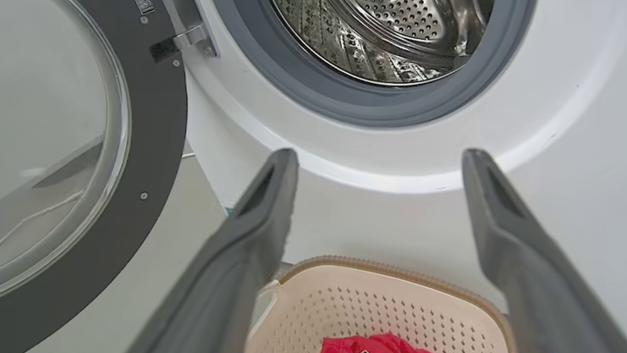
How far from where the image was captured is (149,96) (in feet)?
1.607

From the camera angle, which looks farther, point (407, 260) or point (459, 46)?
point (459, 46)

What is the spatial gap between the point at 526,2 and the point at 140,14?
15.25 inches

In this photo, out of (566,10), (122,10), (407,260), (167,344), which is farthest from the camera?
(407,260)

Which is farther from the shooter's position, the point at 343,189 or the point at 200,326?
the point at 343,189

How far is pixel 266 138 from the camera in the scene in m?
0.566

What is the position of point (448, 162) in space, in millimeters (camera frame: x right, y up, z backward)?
(149, 16, -454)

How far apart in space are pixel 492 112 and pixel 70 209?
1.463 feet

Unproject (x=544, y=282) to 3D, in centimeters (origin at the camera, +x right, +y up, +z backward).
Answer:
(4.0, -1.9, -7.0)

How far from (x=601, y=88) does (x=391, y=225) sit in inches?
11.96

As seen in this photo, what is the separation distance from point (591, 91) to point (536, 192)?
12.1 cm

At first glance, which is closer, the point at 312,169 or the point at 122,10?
the point at 122,10

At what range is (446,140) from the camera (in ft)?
1.440

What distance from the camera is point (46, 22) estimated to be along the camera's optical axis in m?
0.409

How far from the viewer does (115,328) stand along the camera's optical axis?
795 millimetres

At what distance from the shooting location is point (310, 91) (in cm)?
49.7

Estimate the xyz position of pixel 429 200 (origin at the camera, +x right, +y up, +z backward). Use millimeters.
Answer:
(135, -27, -482)

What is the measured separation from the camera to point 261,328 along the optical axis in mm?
534

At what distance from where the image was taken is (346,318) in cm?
61.1

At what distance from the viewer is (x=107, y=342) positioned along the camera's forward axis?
776 mm

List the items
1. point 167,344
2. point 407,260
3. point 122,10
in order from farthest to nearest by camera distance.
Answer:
point 407,260, point 122,10, point 167,344

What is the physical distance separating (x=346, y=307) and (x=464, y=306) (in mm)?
179

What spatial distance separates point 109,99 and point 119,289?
1.692 feet
